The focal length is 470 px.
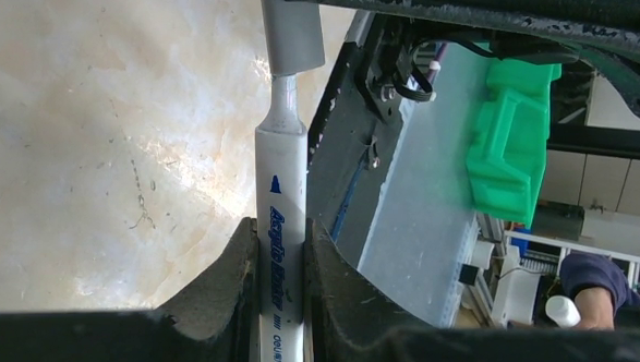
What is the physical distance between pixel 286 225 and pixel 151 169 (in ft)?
0.297

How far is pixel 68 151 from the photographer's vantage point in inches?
5.99

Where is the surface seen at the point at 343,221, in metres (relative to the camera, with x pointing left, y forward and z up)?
(-0.016, 0.343, -0.029)

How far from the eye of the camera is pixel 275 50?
0.328 ft

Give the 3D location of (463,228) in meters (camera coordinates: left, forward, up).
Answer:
(-0.210, 0.711, -0.069)

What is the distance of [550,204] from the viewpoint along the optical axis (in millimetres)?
4752

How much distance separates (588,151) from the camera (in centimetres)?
440.5

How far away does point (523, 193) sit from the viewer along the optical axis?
646 mm

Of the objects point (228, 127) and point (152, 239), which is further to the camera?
point (228, 127)

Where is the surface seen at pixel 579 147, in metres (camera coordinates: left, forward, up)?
(-2.332, 4.413, 0.305)

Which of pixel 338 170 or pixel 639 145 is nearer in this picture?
pixel 338 170

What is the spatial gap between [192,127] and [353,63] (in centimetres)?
15.3

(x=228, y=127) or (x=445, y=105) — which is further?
(x=445, y=105)

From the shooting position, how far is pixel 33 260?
0.148 metres

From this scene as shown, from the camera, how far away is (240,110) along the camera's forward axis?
0.228m

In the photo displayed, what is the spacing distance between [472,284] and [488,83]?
0.298m

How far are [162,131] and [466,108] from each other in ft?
1.602

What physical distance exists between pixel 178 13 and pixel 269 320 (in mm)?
126

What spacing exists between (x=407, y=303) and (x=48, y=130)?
1.453ft

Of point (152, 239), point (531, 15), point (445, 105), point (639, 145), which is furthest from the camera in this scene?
point (639, 145)

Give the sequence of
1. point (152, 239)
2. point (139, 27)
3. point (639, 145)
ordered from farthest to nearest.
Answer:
point (639, 145) > point (152, 239) > point (139, 27)

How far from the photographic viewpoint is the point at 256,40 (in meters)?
0.231

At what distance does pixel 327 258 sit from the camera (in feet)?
0.356
